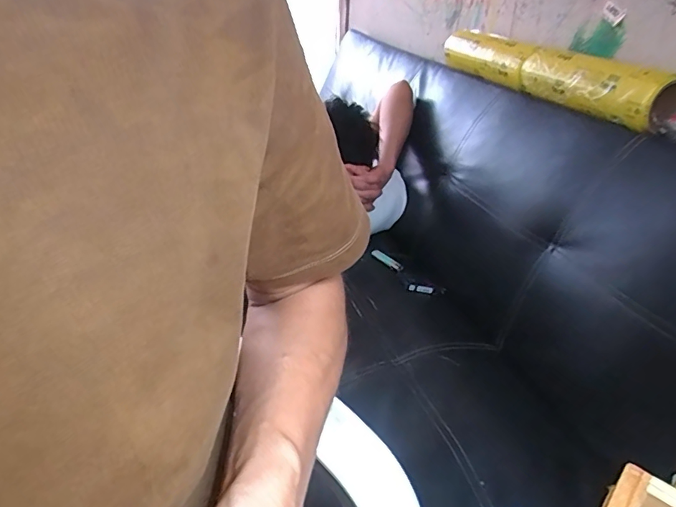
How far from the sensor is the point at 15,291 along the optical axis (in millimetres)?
149

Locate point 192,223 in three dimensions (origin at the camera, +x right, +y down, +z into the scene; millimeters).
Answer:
(-58, -12, 196)

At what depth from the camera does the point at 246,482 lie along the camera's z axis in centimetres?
22.4

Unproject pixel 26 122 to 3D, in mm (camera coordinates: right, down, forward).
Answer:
(-92, -39, 148)

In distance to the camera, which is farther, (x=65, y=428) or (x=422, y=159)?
(x=422, y=159)

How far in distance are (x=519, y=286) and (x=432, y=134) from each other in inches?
20.76

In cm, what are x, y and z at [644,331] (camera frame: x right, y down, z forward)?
(43.5, 11.1, 65.9)

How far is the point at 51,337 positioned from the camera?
15.7 cm

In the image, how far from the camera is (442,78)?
1309 millimetres

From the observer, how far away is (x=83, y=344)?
164mm

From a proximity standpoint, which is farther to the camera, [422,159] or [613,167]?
[422,159]

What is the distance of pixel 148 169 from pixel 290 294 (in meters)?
0.190

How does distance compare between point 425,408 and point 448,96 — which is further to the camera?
point 448,96

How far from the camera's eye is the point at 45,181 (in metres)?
0.152

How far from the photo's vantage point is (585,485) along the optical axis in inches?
25.24

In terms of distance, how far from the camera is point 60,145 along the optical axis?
15.5cm

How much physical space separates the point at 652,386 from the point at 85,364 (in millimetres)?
736

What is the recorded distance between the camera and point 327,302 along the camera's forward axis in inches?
13.88

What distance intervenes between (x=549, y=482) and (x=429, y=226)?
2.184 feet

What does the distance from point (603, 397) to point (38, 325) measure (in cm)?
79.5

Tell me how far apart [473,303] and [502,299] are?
86mm

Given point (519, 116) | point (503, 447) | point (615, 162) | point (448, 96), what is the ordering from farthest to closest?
point (448, 96)
point (519, 116)
point (615, 162)
point (503, 447)

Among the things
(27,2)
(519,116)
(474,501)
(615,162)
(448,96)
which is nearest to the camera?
(27,2)
